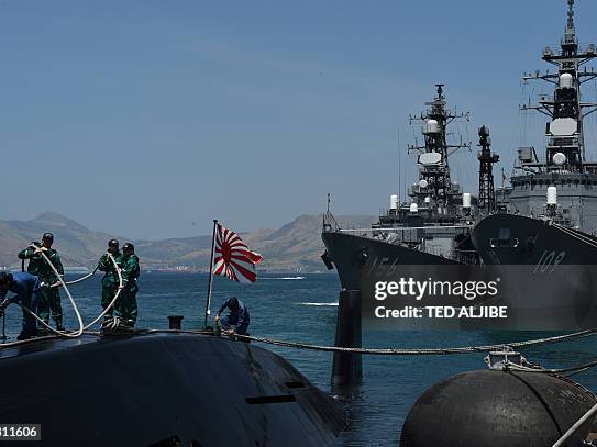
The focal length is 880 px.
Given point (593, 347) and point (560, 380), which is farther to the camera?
point (593, 347)

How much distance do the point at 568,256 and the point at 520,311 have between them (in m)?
4.77

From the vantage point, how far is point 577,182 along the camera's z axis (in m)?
63.7

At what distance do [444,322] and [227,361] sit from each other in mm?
47931

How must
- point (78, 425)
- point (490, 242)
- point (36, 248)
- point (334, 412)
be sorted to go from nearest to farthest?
point (78, 425)
point (36, 248)
point (334, 412)
point (490, 242)

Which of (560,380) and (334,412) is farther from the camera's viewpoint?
(334,412)

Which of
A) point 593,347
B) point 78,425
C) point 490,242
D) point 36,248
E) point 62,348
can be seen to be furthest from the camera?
point 490,242

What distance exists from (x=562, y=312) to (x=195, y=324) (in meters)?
23.4

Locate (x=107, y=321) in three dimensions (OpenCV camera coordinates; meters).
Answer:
(-2.63, 1.35, 12.12)

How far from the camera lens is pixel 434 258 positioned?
7028 centimetres

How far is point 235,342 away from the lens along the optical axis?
14.5m

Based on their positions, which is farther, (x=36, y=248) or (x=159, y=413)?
(x=36, y=248)

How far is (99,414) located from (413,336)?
4649 cm

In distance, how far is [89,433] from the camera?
8295mm

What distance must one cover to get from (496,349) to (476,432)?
10.4 ft

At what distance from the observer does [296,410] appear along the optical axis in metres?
14.2

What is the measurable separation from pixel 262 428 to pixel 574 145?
60.0m

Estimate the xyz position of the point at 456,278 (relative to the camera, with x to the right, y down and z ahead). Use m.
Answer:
(12.65, 4.39, 70.34)

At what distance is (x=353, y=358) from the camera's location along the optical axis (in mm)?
25683

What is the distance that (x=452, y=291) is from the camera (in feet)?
227

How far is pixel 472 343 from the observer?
161 ft

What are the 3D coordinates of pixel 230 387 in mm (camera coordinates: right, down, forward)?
(-939, 2258, 12144)

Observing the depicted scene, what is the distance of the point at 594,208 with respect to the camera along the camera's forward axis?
63.7 meters
